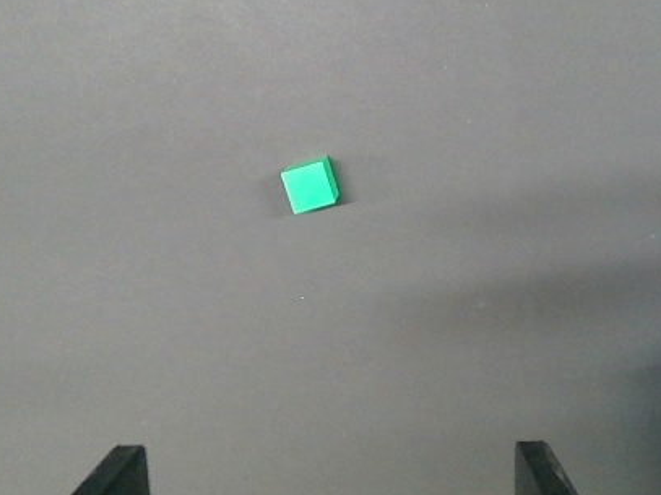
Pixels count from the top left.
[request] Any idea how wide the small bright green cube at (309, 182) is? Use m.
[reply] 0.042m
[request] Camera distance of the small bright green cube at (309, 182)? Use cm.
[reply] 52.6cm
